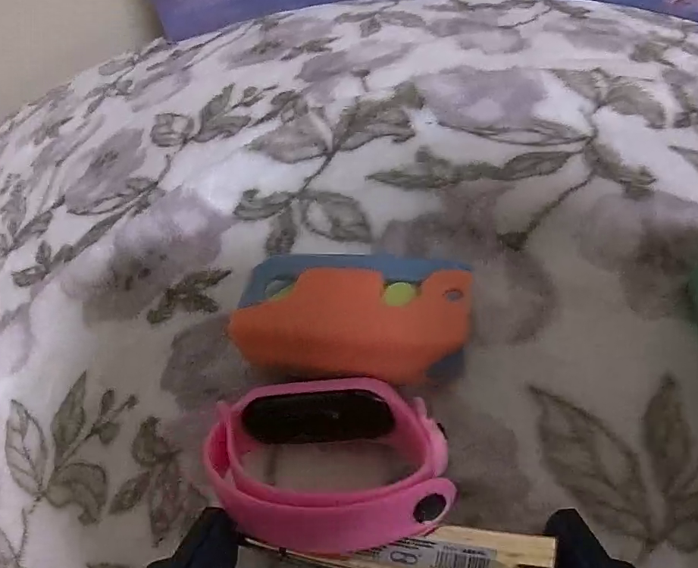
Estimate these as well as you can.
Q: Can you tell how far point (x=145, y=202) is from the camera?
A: about 21.5 centimeters
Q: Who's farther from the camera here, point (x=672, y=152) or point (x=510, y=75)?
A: point (x=510, y=75)
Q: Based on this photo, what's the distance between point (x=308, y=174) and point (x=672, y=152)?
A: about 16.5 centimeters
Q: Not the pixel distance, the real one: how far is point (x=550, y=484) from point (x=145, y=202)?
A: about 21.2 centimeters
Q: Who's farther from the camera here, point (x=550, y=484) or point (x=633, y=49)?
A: point (x=633, y=49)
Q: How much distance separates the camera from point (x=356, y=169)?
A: about 19.1 centimeters
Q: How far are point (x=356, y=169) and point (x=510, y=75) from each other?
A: about 9.0 centimeters
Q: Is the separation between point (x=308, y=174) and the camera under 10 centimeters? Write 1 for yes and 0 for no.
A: 0
